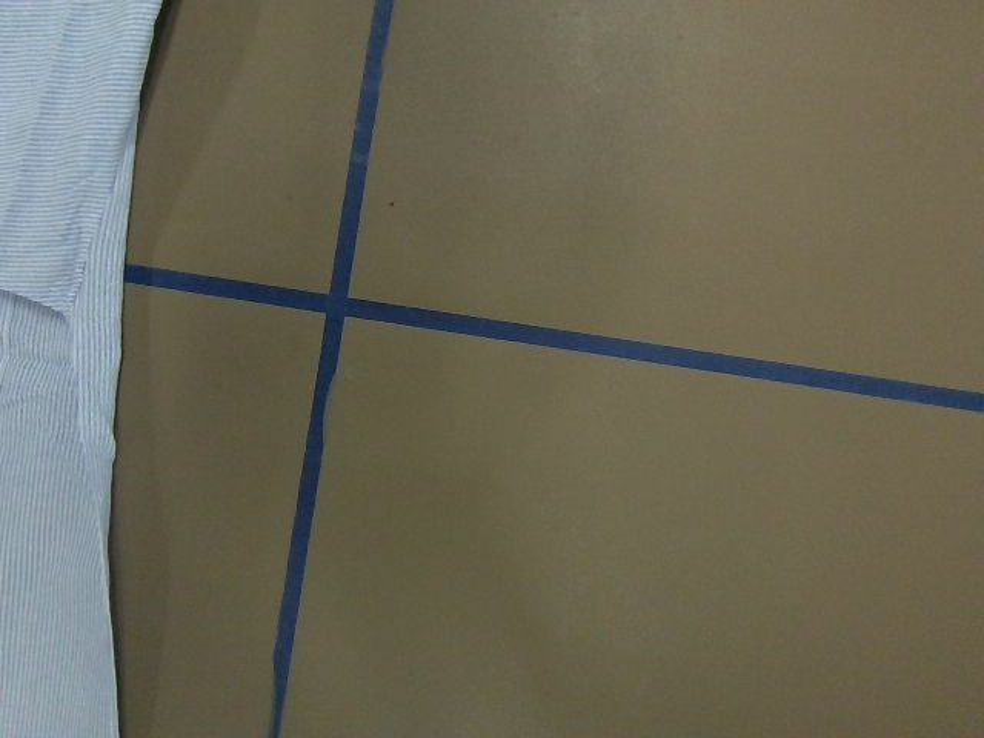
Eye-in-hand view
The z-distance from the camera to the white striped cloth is 359 mm.
